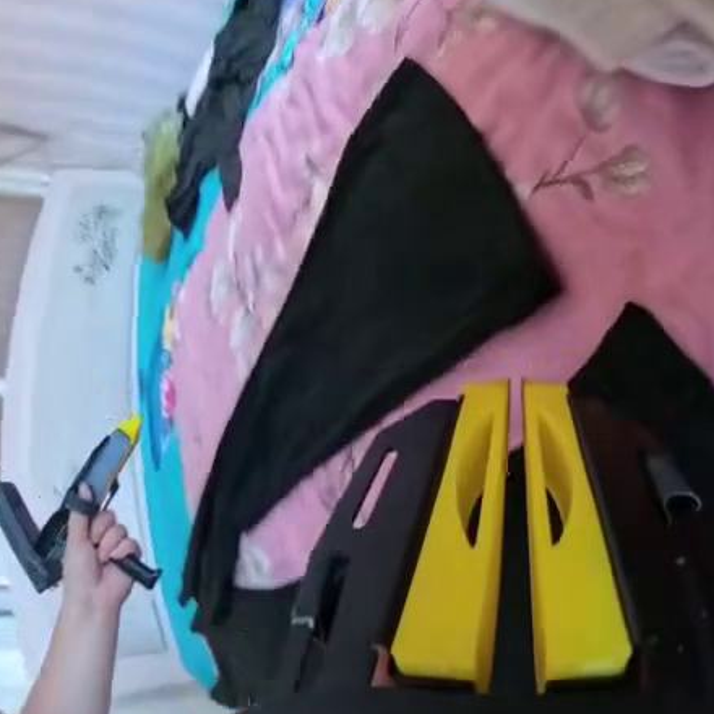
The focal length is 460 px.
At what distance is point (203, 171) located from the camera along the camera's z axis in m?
1.065

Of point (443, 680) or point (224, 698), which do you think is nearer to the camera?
point (443, 680)

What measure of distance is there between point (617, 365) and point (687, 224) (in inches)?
2.97

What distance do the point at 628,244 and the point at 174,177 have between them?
142.3cm

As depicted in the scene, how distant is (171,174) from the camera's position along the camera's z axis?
133.6cm

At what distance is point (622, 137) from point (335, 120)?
1.201 feet

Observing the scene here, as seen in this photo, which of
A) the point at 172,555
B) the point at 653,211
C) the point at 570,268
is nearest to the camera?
the point at 653,211

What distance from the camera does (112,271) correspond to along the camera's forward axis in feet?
6.182

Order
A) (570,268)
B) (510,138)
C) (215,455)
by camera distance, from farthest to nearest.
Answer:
1. (215,455)
2. (510,138)
3. (570,268)

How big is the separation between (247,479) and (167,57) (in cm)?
187.3

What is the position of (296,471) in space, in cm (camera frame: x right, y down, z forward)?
(-7.1, 12.3, 50.7)

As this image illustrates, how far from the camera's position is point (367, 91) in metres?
0.434

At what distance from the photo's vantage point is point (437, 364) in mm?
304

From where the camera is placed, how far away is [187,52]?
5.524ft

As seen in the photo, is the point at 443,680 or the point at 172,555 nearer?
the point at 443,680

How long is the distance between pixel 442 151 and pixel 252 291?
1.371ft

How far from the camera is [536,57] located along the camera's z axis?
25.1 centimetres

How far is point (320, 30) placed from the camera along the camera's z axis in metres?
0.594

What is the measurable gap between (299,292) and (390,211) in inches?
6.92

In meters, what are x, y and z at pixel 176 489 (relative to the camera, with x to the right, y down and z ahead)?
(-0.511, 0.342, 1.221)

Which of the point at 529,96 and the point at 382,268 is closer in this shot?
the point at 529,96

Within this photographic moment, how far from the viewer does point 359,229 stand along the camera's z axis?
1.323 ft

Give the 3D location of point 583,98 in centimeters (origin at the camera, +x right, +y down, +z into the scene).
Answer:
(11.7, -15.2, 21.7)
